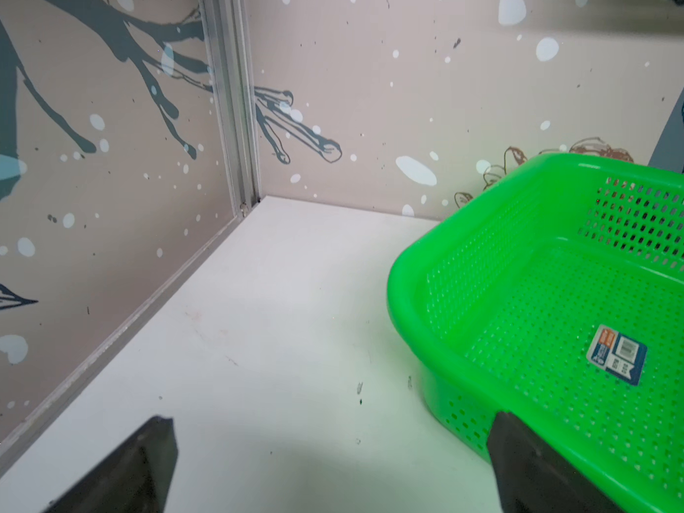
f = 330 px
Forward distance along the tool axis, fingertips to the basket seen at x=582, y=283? Around 0.23 m to go.
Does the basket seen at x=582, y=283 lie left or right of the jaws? Right, I think.
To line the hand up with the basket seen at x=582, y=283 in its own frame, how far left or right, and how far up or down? The gripper should go 0.26 m right and 0.11 m down.
